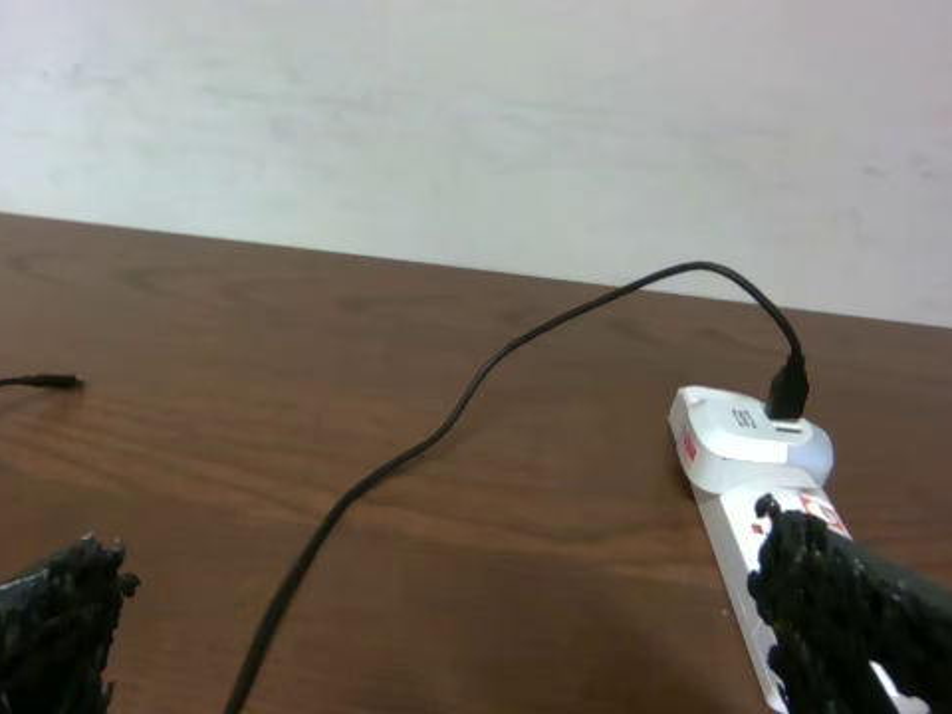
the white adapter at x=752, y=457 forward separation from fingertips along the gripper's axis: 191 mm
required lateral move for the white adapter at x=752, y=457: Right
